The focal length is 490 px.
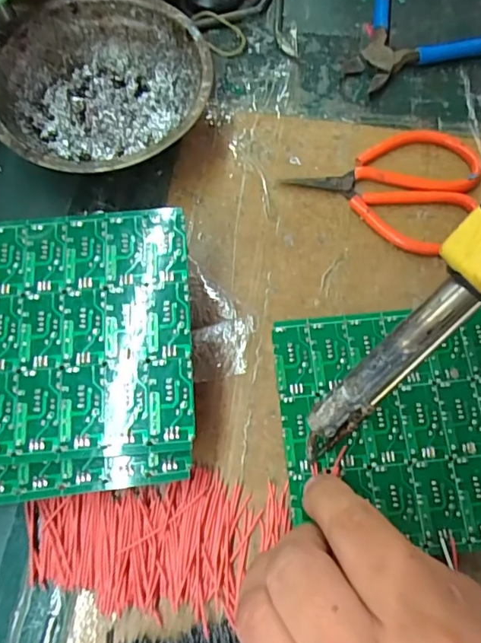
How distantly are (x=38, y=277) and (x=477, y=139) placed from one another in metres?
0.269

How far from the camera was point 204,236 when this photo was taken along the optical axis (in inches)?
11.25

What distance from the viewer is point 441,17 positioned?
13.29 inches

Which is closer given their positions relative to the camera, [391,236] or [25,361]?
[25,361]

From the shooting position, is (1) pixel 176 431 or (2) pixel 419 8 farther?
(2) pixel 419 8

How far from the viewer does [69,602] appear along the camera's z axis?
230 millimetres

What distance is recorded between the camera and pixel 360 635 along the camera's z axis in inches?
5.86

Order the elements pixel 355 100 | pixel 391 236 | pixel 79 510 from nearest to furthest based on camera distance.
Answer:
pixel 79 510 → pixel 391 236 → pixel 355 100

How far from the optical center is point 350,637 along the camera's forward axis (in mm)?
149

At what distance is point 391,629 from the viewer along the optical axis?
0.145 m

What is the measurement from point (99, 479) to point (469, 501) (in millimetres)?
169

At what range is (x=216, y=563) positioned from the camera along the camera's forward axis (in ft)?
0.749

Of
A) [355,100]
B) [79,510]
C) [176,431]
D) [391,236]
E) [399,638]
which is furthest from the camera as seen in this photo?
[355,100]

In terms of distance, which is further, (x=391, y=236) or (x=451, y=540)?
(x=391, y=236)

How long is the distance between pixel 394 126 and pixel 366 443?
0.660 feet

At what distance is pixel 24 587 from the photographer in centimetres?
23.1

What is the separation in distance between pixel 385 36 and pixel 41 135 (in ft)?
0.762

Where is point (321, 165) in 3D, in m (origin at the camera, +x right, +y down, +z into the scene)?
(0.050, -0.096, 0.299)

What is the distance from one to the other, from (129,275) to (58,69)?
176 millimetres

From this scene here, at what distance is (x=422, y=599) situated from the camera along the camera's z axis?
148 mm

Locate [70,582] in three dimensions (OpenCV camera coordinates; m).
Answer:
(-0.077, 0.118, 0.227)

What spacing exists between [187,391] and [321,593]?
0.314 feet

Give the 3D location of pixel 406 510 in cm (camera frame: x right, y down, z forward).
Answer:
(7.6, 8.7, 22.4)
